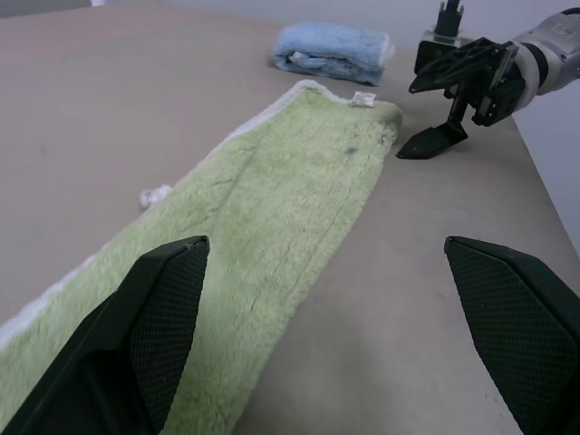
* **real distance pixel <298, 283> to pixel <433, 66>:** 20.6 cm
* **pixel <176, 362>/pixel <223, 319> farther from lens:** pixel <223, 319>
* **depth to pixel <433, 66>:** 27.8 cm
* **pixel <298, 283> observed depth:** 19.3 cm
